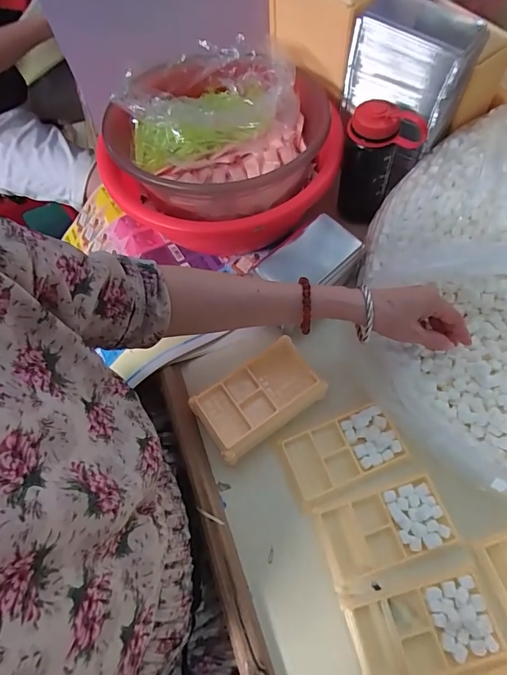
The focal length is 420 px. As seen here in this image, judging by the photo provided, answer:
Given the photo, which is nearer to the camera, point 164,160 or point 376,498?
point 376,498

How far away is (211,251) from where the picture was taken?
0.589 meters

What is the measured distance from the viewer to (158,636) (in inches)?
13.70

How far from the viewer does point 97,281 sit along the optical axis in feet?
1.088

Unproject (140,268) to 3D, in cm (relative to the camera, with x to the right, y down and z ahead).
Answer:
(-10.6, -6.6, 39.2)

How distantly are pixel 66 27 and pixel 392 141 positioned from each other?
0.458 m

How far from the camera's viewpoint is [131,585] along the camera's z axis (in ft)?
0.949

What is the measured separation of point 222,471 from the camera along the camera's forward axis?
1.598 feet

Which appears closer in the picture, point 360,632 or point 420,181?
point 360,632

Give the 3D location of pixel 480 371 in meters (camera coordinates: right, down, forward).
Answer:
(0.257, 0.037, 0.471)

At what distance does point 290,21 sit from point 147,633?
696 millimetres

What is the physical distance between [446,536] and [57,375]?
399mm

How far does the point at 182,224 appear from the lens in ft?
1.605

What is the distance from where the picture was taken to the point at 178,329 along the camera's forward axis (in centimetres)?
44.1

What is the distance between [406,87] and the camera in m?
0.509

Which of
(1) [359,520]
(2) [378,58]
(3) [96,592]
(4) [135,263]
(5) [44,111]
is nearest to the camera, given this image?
(3) [96,592]

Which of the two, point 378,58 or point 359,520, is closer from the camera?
point 359,520

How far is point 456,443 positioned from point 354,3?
52.4 cm

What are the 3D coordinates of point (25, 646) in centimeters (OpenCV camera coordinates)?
(-10.6, 14.3, 20.5)

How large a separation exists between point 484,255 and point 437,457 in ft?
0.770

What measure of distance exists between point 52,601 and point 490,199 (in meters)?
0.549

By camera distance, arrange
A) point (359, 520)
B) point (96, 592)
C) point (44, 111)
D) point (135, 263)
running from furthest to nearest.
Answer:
1. point (44, 111)
2. point (359, 520)
3. point (135, 263)
4. point (96, 592)

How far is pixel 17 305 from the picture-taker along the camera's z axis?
262 mm
